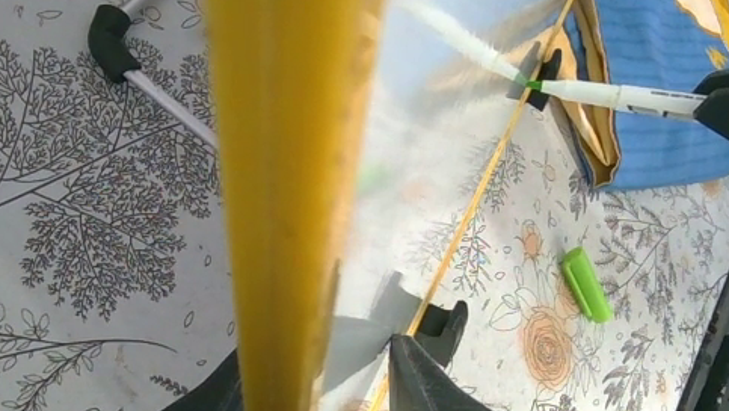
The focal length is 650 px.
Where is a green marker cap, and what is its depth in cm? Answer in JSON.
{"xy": [578, 269], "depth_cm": 34.2}
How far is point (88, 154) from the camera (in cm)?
20.2
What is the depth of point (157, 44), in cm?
22.4
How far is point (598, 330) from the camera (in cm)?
35.4
